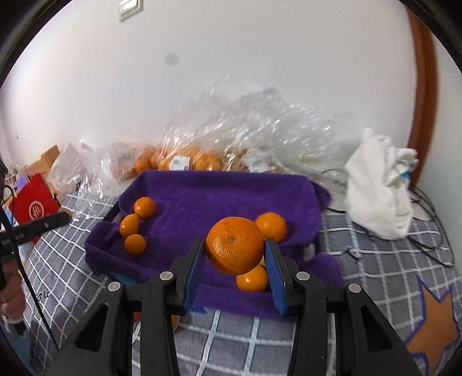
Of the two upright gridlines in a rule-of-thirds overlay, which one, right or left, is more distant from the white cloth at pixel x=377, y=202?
left
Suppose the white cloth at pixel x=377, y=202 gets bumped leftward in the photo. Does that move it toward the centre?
yes
